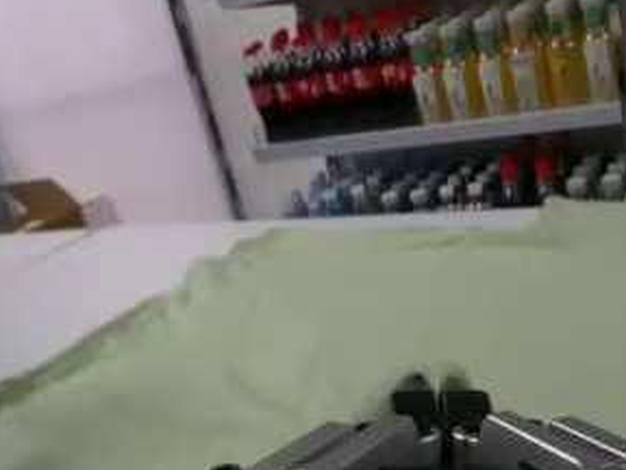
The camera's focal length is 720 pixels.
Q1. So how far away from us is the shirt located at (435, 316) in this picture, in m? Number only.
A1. 0.523

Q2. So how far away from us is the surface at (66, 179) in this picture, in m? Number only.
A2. 3.245

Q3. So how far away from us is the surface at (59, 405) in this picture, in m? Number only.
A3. 0.568

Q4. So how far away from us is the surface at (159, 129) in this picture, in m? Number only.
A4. 2.833

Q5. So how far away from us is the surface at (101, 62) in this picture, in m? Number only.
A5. 2.864

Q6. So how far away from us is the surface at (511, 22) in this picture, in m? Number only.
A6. 1.340

